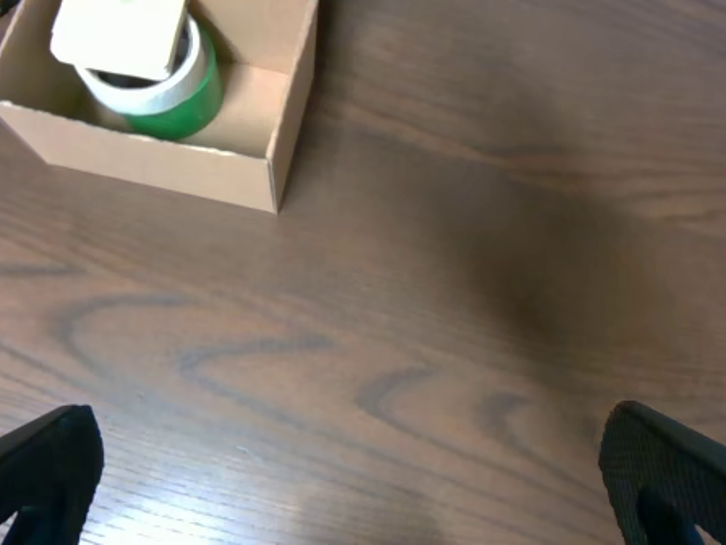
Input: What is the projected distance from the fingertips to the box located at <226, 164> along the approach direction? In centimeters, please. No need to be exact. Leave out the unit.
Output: 26
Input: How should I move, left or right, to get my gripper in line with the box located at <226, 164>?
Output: left
